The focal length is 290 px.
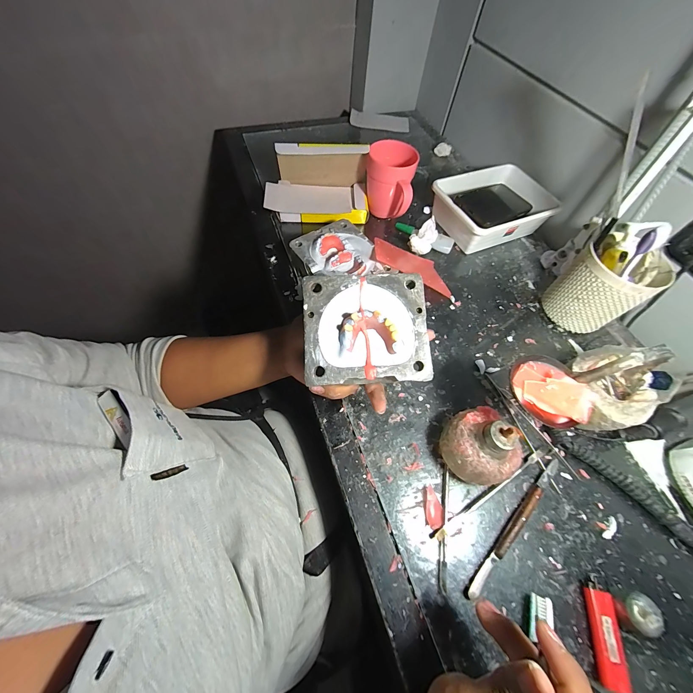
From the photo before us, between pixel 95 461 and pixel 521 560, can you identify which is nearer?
pixel 95 461

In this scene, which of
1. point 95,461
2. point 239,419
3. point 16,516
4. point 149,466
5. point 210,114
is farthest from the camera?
point 210,114

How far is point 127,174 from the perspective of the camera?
699 mm

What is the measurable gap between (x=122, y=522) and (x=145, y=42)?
80.0 centimetres

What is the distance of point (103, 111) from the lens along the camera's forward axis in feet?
2.01

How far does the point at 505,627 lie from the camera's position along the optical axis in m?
0.20

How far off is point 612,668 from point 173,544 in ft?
1.24

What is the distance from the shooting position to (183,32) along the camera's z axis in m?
0.55

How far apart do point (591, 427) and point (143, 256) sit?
1065 mm

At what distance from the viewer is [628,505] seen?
0.32m

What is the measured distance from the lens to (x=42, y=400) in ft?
0.70

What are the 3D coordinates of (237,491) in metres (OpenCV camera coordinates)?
(-0.110, 0.146, 0.295)

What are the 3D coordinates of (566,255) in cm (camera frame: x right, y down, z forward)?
(35.4, -14.6, 46.7)

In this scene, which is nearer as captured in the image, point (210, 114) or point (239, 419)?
point (239, 419)

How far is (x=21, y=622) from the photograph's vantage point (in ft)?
0.45

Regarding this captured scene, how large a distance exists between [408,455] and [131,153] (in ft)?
2.88

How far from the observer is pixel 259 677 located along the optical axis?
9.86 inches

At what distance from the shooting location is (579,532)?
307 millimetres

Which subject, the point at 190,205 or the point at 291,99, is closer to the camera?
the point at 291,99

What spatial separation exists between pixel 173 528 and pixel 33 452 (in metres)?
0.11

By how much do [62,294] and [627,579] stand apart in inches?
48.47

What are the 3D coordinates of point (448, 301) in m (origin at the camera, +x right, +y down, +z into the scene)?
(0.157, -0.070, 0.449)

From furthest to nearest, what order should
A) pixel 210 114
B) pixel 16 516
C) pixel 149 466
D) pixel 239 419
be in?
pixel 210 114, pixel 239 419, pixel 149 466, pixel 16 516
